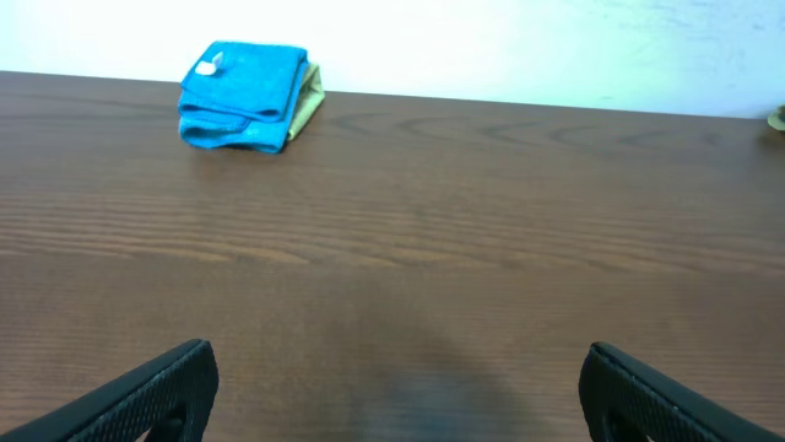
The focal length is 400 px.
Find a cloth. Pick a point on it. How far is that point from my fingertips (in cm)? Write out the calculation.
Where the fingertips would meet: at (391, 362), depth: about 9.5 cm
Cloth: at (238, 102), depth: about 43.1 cm
Ahead = object depth - fingertip depth = 43.1 - 9.5 = 33.6 cm
Right of the fingertips: about -17.0 cm
Down from the fingertips: about -16.3 cm
Straight-line distance = sqrt(ahead^2 + right^2 + down^2) = sqrt(33.6^2 + (-17.0)^2 + (-16.3)^2) = 41.0 cm
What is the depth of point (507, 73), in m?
0.600
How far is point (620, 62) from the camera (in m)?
0.595
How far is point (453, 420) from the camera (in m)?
0.234
